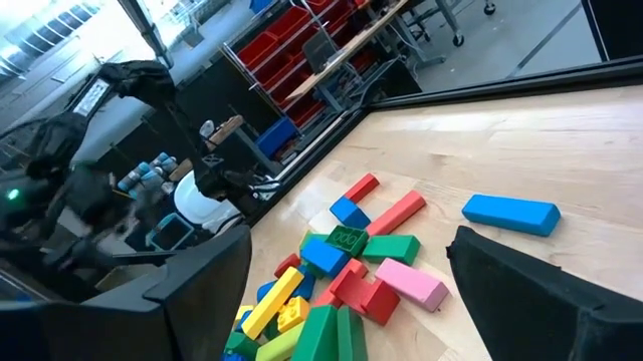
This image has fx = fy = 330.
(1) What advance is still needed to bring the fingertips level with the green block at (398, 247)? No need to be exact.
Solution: 19 centimetres more.
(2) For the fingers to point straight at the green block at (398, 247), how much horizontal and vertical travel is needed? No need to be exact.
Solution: Approximately 7 centimetres to the right and 12 centimetres down.
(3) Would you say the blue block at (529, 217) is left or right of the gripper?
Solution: Looks like right.
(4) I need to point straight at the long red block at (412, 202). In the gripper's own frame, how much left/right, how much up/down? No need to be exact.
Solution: Aligning the claw with the long red block at (412, 202) in the gripper's own frame takes 9 centimetres to the right and 10 centimetres down.
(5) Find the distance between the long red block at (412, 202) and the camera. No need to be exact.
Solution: 38 centimetres.
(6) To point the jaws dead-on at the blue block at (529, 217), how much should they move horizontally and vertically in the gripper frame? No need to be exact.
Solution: The alignment correction needed for the blue block at (529, 217) in the gripper frame is 15 centimetres to the right and 6 centimetres down.
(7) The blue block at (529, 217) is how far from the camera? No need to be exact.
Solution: Roughly 25 centimetres.
